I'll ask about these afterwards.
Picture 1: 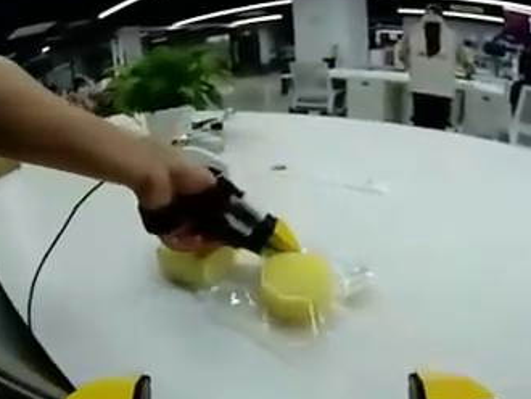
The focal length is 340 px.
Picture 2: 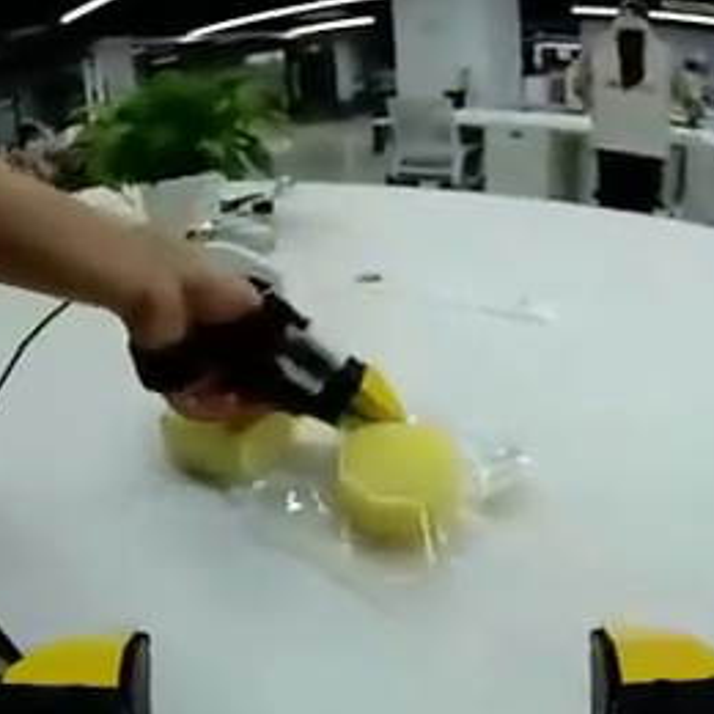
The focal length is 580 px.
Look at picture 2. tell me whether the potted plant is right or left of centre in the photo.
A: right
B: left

B: left

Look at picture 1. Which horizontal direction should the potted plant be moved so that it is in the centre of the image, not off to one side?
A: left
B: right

B: right

